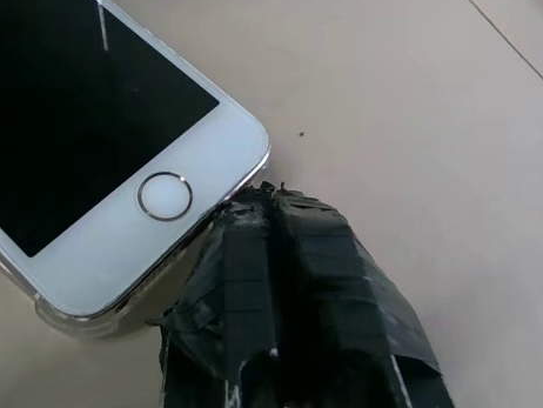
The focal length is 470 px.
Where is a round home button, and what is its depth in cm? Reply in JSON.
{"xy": [166, 195], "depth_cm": 9.5}
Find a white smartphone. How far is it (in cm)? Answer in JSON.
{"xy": [108, 169], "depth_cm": 9.5}
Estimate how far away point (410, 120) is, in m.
0.14
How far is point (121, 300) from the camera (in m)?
0.09
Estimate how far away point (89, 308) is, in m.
0.08
